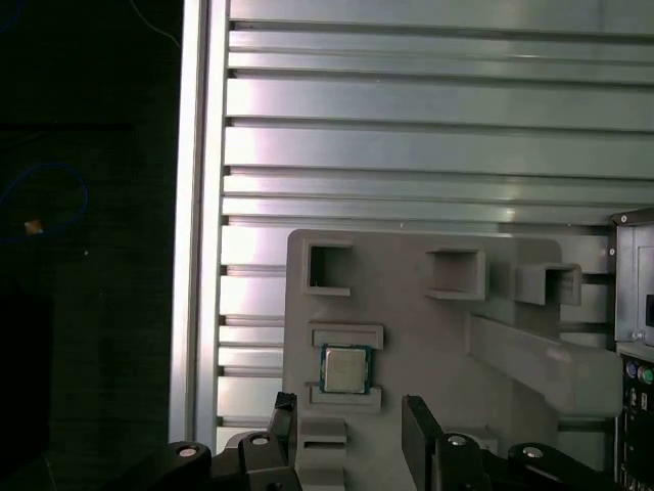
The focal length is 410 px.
<question>The spot at pixel column 109, row 61 vs the spot at pixel column 536, row 418: is the first one nearer the camera?</question>
<answer>No</answer>
<question>I'm checking: the spot at pixel column 279, row 289 further than 23 cm from the camera?</question>
<answer>Yes</answer>
<question>Let me check the distance from the spot at pixel column 279, row 289 to the spot at pixel column 536, row 418.</question>
<answer>22.9 cm</answer>
<question>How far is the spot at pixel column 220, row 192 from me, looking through this camera?</question>
<answer>32.5 cm</answer>
<question>If I'm looking through this camera, how far away is the spot at pixel column 344, row 383?</question>
<answer>30.1 cm</answer>
<question>The spot at pixel column 363, row 235 from the spot at pixel column 220, row 192, distance?</question>
<answer>12.0 cm</answer>
